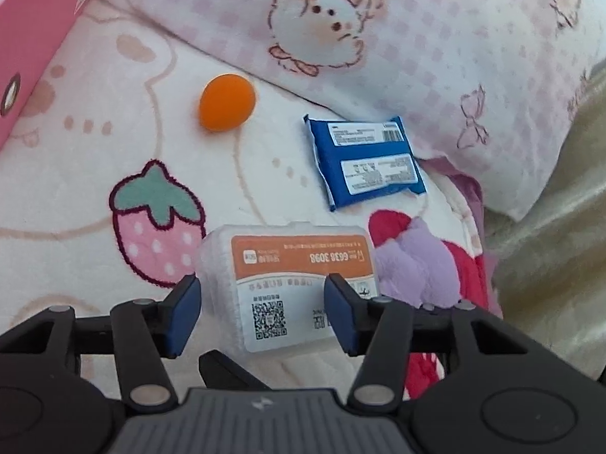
Input: In a mirrored, selfie-style preview of this shot, which way from the wipes packet at <367, 159> is the sponge: left or right?
Output: Right
Input: If something struck the pillow at <434, 8> on its left as seen in the photo, would the pillow at <434, 8> move toward the middle or the edge of the frame?
Output: The edge
Input: A box must be placed so both the sponge and the wipes packet at <367, 159> are to its right in the image. Which one should it sit just beside, the wipes packet at <367, 159> or the sponge?
Output: The sponge
Input: For the part of the pillow at <434, 8> to be deleted by the crop, which half of the frame should be trimmed off, right or left?
Output: Right
